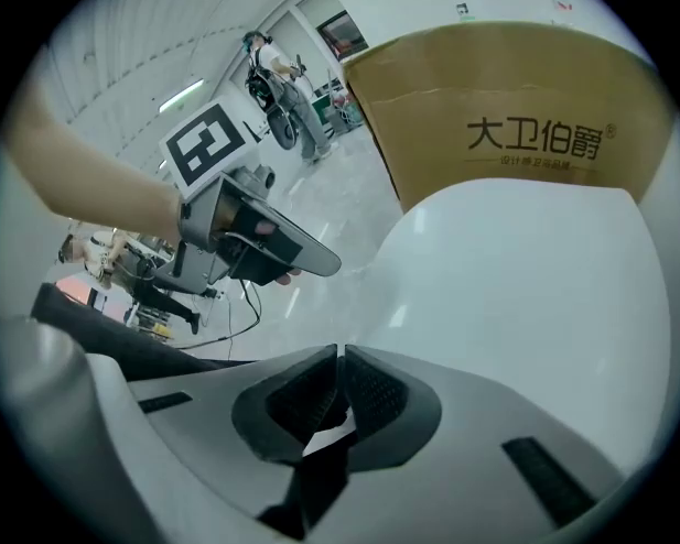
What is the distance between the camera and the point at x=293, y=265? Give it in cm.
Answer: 14.2 cm.
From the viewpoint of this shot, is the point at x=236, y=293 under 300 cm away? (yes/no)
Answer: Yes.
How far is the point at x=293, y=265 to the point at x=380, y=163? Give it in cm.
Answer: 129.7 cm.
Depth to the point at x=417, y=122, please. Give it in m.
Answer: 0.271 m.
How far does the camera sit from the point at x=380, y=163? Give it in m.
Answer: 1.092 m.
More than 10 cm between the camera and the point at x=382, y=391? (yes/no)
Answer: No.
